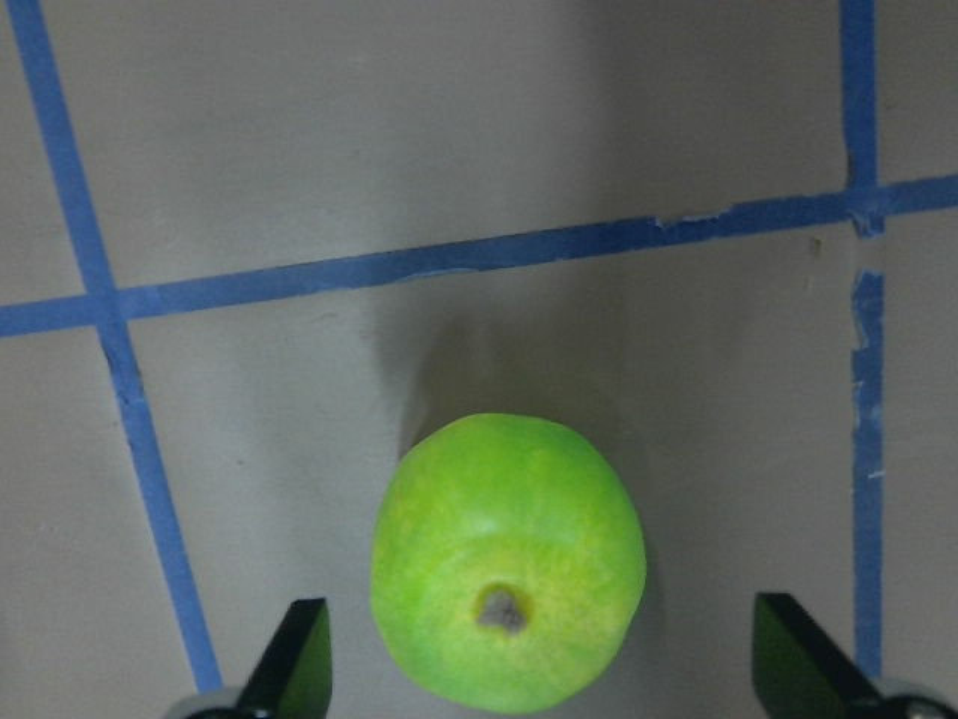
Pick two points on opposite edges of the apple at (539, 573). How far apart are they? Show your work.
True span ≈ 7.2 cm
Endpoints: (378, 519), (636, 606)
Apparent span = √((636 - 378)² + (606 - 519)²) = 272 px
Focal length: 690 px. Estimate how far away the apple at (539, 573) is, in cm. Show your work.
Distance = focal length · true span / apparent span = 690 · 7.2 / 272 = 18.3 cm
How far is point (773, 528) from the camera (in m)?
0.238
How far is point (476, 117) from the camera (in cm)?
20.4
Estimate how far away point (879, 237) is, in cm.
21.3
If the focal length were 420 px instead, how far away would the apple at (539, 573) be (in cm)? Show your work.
Distance = focal length · true span / apparent span = 420 · 7.2 / 272 = 11.1 cm
